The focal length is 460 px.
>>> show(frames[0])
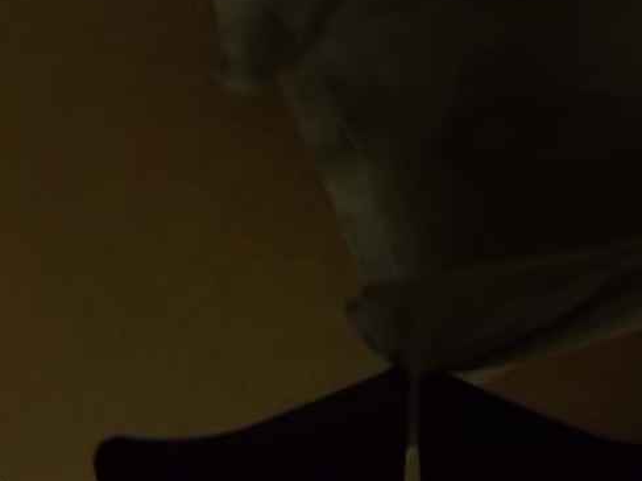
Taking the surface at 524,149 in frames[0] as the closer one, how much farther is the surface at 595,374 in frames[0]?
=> approximately 21 millimetres
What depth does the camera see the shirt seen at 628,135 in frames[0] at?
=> approximately 126 millimetres
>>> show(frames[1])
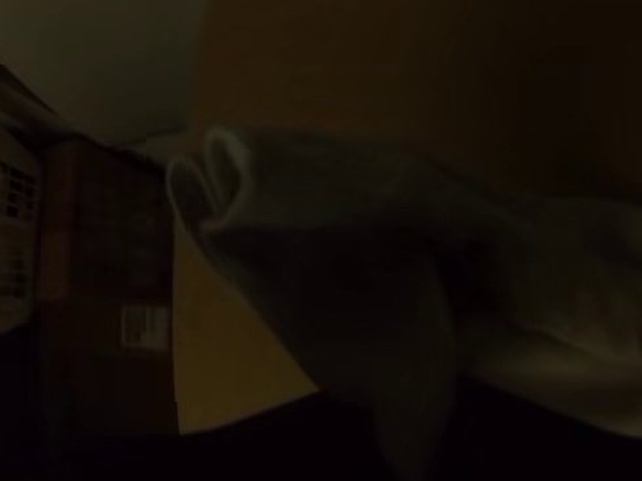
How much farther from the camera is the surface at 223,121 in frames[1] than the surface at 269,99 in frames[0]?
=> 158 millimetres
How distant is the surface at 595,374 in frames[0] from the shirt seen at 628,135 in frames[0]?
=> approximately 98 millimetres
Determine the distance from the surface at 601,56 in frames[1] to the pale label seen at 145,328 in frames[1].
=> approximately 866 millimetres
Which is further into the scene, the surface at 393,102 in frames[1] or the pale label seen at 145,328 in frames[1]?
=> the pale label seen at 145,328 in frames[1]
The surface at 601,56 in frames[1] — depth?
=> approximately 270 millimetres
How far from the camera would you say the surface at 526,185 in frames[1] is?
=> approximately 267 millimetres
